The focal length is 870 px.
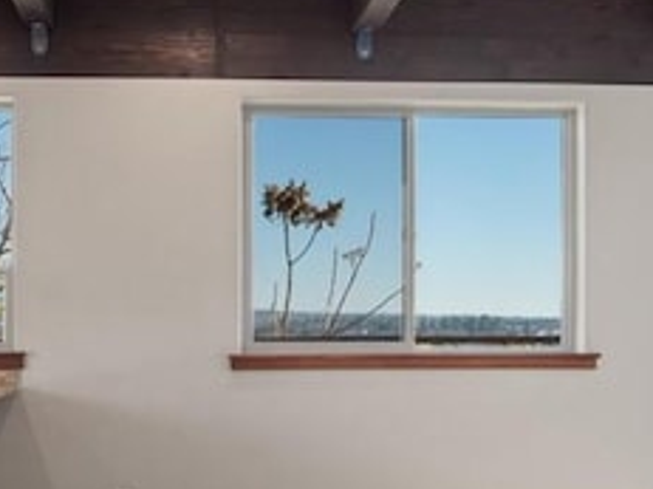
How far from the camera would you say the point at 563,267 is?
488 cm

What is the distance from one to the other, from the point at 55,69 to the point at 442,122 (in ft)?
6.66

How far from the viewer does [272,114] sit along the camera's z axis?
183 inches

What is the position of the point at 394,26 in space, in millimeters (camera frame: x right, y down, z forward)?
(315, -1083, 4720)

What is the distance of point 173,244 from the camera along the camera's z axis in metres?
4.37

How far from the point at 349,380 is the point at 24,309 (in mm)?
1693

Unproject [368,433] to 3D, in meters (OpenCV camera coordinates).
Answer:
(0.21, 0.98, 4.44)

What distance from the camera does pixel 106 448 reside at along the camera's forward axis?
419cm

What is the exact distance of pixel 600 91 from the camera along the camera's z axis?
192 inches

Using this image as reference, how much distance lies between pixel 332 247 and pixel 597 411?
63.6 inches

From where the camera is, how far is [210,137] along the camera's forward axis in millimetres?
4465

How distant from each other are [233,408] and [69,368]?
855 mm

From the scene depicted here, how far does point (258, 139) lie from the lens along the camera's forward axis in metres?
4.65

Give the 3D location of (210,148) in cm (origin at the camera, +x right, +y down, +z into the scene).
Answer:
(-60, -47, 446)

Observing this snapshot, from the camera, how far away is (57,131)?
4.34 meters

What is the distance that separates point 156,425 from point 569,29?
2.94m

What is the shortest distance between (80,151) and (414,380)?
2.06 metres

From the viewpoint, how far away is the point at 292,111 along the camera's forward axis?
466 centimetres
